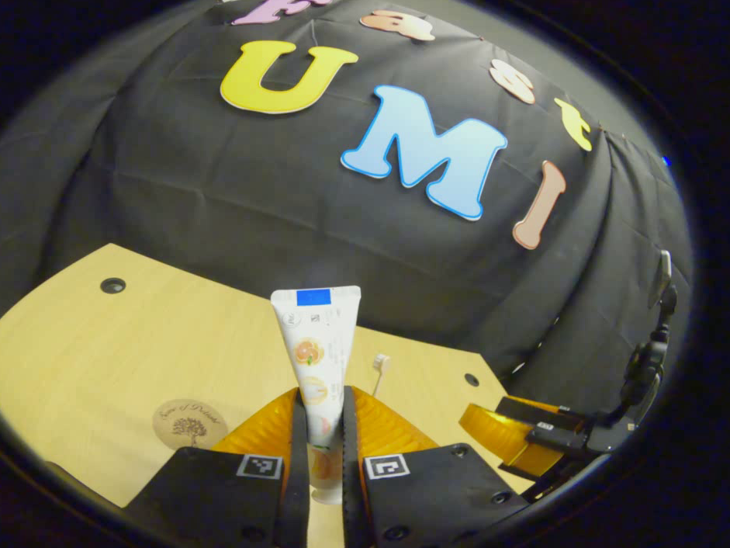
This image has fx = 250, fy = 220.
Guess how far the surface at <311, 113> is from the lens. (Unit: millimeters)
about 507mm

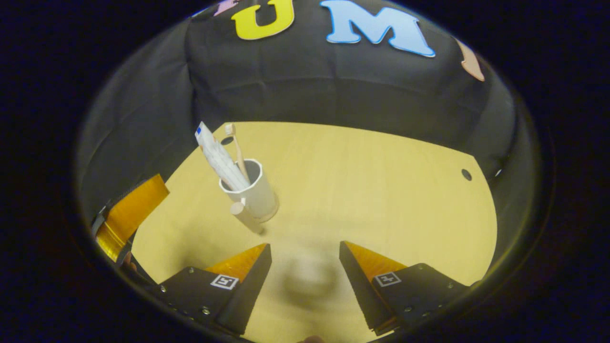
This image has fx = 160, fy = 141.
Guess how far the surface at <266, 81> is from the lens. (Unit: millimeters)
about 485mm

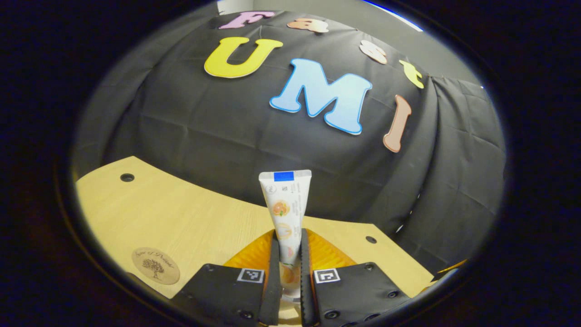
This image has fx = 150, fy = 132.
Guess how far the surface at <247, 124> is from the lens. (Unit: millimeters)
about 540mm

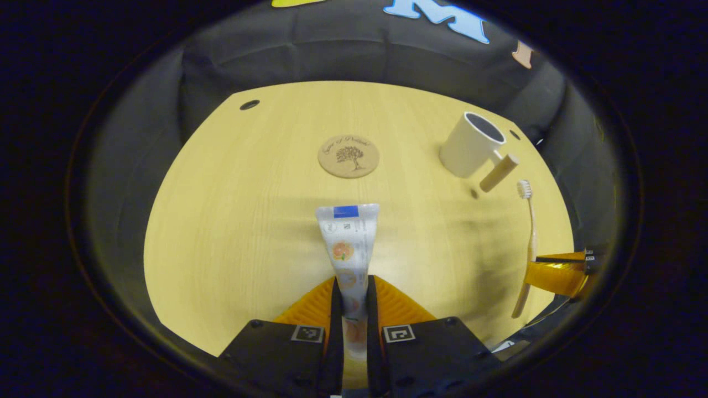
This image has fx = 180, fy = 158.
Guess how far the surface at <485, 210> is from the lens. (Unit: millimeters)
about 237mm

